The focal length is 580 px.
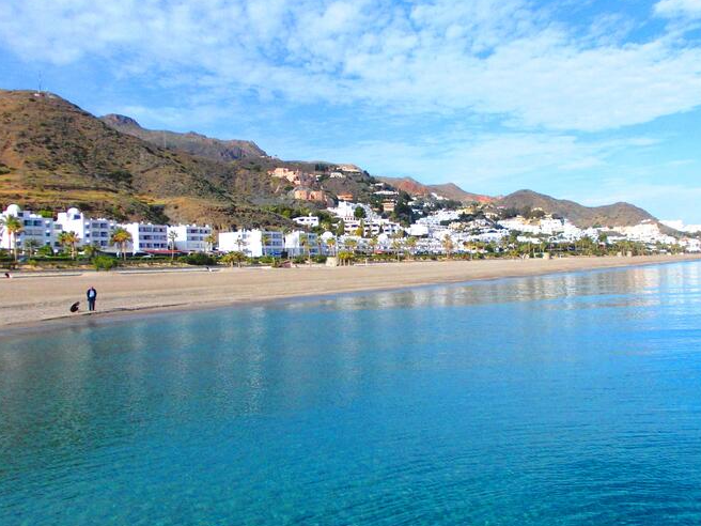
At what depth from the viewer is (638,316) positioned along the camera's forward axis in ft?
89.3

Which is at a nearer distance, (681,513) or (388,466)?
(681,513)

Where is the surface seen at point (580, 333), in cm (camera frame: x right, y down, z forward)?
(893, 272, 2230)

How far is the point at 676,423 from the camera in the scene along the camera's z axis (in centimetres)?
1071

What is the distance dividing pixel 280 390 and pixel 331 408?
2.12 metres

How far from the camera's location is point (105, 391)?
14.2 meters

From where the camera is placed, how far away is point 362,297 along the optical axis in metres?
42.6

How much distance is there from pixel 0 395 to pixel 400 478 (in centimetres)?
1038

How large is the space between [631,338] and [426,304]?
16735 mm

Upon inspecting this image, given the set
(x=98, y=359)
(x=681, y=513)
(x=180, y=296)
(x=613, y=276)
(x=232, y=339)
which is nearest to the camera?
(x=681, y=513)

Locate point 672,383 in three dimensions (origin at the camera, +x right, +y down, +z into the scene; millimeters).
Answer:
(7791, 2912, 13822)

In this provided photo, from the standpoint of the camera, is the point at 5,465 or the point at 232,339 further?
the point at 232,339

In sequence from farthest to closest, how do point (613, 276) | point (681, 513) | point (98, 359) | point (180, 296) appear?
point (613, 276) > point (180, 296) > point (98, 359) > point (681, 513)

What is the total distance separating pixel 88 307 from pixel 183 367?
1830cm

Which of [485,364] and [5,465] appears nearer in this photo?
[5,465]

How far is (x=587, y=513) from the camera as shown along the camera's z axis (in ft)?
23.9

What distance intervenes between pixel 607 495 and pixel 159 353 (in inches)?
603

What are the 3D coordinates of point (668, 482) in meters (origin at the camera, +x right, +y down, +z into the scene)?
(4.54, 3.14, 8.14)

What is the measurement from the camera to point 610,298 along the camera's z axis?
37.9 metres

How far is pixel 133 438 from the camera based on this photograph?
1057 centimetres

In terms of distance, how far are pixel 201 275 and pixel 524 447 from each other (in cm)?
5304

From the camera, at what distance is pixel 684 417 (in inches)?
437

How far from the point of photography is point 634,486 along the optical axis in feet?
26.2
